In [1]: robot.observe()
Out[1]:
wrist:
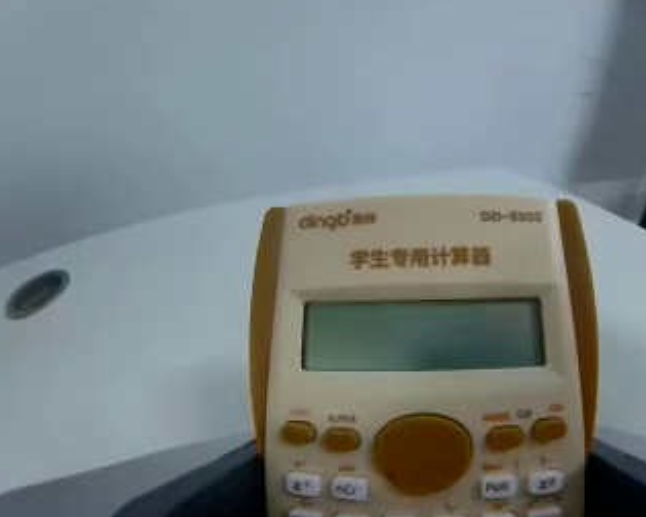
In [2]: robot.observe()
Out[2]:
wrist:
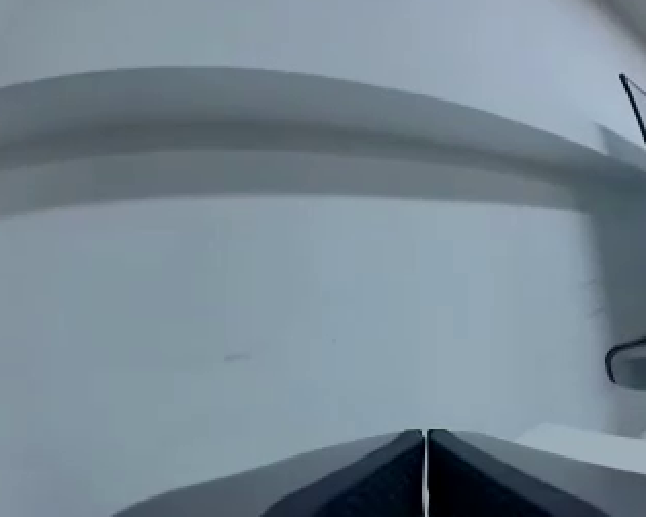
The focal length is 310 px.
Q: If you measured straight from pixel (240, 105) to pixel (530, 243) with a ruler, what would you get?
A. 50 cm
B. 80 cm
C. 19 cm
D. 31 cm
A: B
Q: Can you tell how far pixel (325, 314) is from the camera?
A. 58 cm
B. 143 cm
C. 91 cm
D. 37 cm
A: A
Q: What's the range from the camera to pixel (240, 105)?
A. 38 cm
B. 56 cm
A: B
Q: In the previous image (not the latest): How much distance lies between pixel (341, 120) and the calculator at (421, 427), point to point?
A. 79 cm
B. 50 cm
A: B
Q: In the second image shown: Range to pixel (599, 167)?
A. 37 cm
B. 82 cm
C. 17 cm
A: B
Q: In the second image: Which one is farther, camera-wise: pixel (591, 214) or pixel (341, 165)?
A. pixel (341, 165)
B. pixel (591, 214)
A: B
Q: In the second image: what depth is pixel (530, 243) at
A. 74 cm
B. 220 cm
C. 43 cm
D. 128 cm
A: A
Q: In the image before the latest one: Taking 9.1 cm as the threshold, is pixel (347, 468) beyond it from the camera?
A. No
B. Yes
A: A
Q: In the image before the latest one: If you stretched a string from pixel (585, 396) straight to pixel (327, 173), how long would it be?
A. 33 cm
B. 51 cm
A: B
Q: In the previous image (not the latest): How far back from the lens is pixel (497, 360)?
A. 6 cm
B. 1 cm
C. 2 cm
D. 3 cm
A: A
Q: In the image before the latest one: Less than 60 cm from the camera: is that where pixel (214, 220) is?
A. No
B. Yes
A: B
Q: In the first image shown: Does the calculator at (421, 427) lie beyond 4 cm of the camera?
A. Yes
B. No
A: A
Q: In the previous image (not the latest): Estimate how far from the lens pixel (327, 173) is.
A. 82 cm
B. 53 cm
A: B
